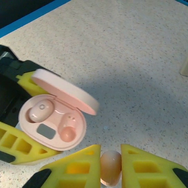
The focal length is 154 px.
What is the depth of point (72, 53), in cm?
41.8
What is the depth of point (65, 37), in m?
0.453
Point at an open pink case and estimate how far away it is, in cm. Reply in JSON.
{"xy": [53, 123], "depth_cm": 13.2}
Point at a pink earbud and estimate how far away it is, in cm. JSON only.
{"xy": [110, 169], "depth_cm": 8.5}
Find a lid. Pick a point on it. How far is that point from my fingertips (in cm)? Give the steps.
Where the fingertips would meet: pixel (110, 152), depth ~ 9.3 cm
Lid: pixel (67, 92), depth ~ 10.9 cm
Forward = object depth - fingertip depth = 10.9 - 9.3 = 1.6 cm
Right of the fingertips ~ -3.1 cm
Down from the fingertips ~ -3.7 cm
Total distance = sqrt(forward**2 + right**2 + down**2) = sqrt(1.6**2 + (-3.1)**2 + (-3.7)**2) = 5.1 cm
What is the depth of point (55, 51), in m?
0.431
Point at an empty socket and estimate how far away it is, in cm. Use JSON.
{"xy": [67, 134], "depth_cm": 13.2}
